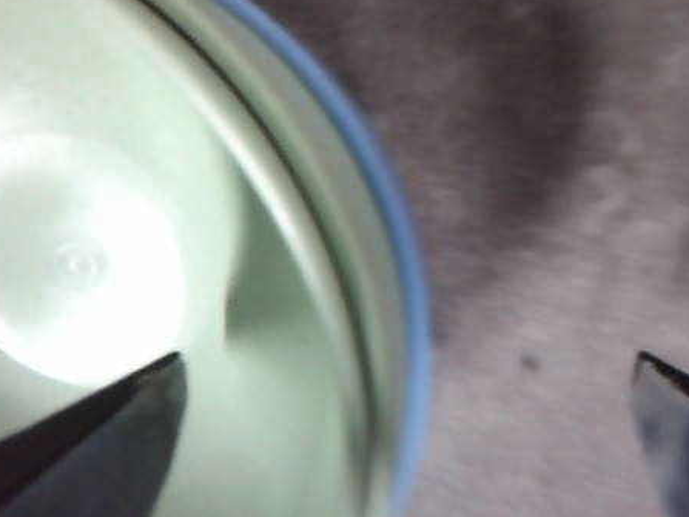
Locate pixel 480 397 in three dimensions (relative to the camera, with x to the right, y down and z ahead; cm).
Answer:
(3.3, 3.4, 16.7)

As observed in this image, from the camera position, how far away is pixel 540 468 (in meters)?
0.167

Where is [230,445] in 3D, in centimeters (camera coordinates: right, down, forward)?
(-2.4, 4.0, 15.5)

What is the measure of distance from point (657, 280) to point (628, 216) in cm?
1.5

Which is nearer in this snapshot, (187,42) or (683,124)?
(187,42)

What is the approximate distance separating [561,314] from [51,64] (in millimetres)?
118

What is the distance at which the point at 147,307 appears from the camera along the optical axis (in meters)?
0.161

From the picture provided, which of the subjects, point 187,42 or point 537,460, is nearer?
point 187,42

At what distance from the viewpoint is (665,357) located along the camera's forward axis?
0.150 m

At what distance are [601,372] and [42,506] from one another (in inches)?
4.55

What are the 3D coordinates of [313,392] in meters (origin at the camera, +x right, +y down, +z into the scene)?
(-0.006, 0.027, 0.143)

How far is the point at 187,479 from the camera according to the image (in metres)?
0.157

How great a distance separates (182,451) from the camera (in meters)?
0.160

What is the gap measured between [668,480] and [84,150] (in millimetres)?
131

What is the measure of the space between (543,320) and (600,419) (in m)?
0.027

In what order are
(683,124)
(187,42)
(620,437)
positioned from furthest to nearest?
1. (620,437)
2. (683,124)
3. (187,42)

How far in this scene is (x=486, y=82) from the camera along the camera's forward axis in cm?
14.8

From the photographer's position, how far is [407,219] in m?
0.161

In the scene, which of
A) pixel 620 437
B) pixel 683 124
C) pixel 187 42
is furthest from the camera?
pixel 620 437

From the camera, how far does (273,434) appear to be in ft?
0.489

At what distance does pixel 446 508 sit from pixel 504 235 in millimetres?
73

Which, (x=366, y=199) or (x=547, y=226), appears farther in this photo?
(x=547, y=226)

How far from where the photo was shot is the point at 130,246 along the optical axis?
0.521ft
